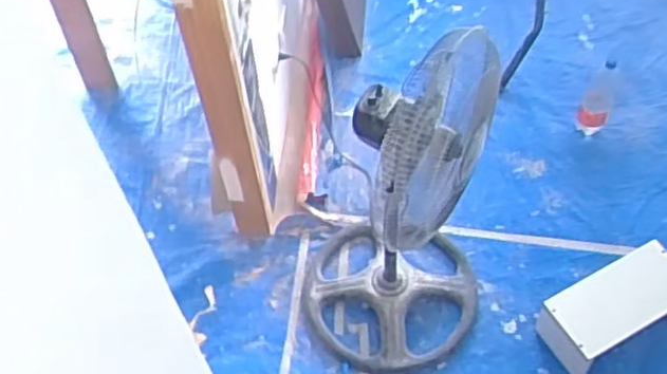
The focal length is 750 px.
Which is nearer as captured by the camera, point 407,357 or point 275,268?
point 407,357

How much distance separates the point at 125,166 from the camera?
2.35m

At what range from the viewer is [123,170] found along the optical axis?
91.97 inches

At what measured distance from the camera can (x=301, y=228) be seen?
83.36 inches

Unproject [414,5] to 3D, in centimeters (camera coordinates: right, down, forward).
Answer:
(29.8, -66.3, 273.2)

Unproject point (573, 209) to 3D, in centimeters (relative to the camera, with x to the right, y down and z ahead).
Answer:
(67.1, 6.4, 208.6)

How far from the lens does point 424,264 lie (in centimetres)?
209.2

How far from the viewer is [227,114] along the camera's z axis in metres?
1.78

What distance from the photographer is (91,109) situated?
248.8cm

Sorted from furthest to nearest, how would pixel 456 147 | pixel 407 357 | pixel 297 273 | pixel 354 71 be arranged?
pixel 354 71 > pixel 297 273 > pixel 407 357 > pixel 456 147

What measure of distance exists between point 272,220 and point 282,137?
1.230 ft

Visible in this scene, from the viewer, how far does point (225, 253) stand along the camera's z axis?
2.13 m

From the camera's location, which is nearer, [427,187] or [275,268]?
[427,187]

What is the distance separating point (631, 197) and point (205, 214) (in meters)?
1.24

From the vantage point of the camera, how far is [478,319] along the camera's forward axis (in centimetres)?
190.4

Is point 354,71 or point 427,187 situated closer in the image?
point 427,187

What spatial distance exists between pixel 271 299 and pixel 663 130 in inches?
49.33

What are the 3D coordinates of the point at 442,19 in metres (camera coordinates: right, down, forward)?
(0.389, -0.599, 2.671)

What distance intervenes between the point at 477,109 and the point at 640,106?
99.3cm

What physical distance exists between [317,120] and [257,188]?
1.466ft

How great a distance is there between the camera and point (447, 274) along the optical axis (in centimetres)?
197.2

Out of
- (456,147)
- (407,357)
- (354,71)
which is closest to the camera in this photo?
(456,147)

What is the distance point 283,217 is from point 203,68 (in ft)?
1.99
